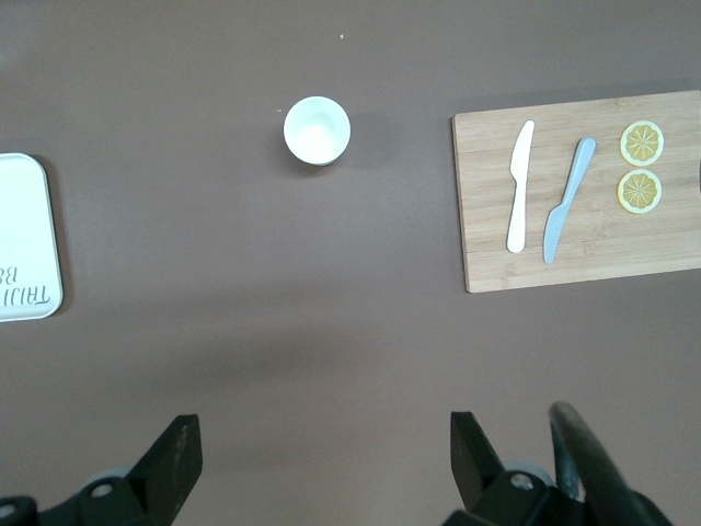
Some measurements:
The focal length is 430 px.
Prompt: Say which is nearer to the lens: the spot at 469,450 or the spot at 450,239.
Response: The nearer one is the spot at 469,450.

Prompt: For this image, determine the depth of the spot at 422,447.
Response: Close to 60.1cm.

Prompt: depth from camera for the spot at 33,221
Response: It's 56.3cm away.

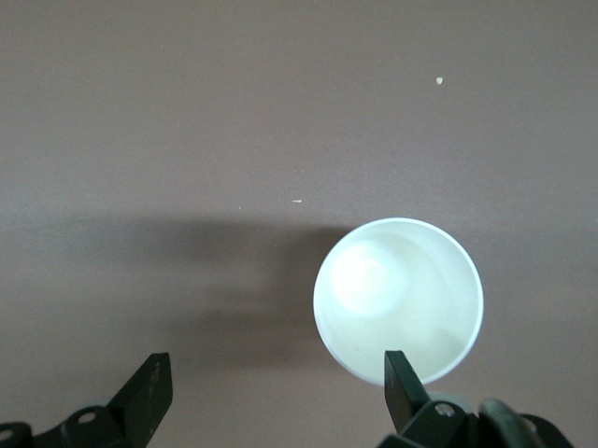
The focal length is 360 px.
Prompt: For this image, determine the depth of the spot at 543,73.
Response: Close to 24.1cm.

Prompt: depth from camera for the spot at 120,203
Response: It's 24.6cm away.

